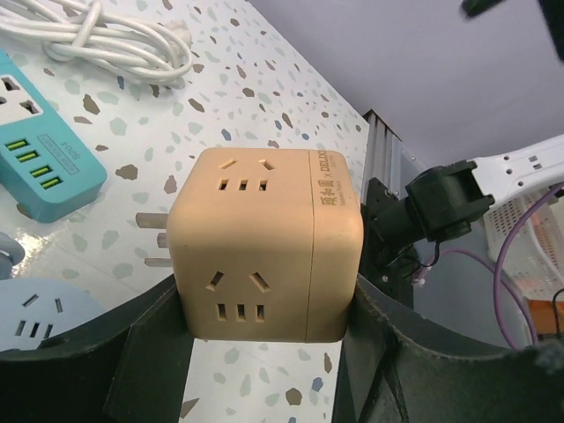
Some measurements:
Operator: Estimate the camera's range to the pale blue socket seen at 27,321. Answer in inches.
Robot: The pale blue socket seen at 27,321 appears at a camera distance of 7.1 in.
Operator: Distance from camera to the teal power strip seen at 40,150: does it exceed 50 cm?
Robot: no
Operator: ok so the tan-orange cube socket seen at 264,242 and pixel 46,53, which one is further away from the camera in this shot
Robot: Of the two, the tan-orange cube socket seen at 264,242 and pixel 46,53, the farther is pixel 46,53.
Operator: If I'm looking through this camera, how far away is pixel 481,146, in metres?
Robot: Pixel 481,146 lies at roughly 0.699 m from the camera.
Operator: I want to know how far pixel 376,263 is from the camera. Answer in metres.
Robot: Looking through the camera, pixel 376,263 is about 0.467 m away.
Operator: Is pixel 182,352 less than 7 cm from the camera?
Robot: no
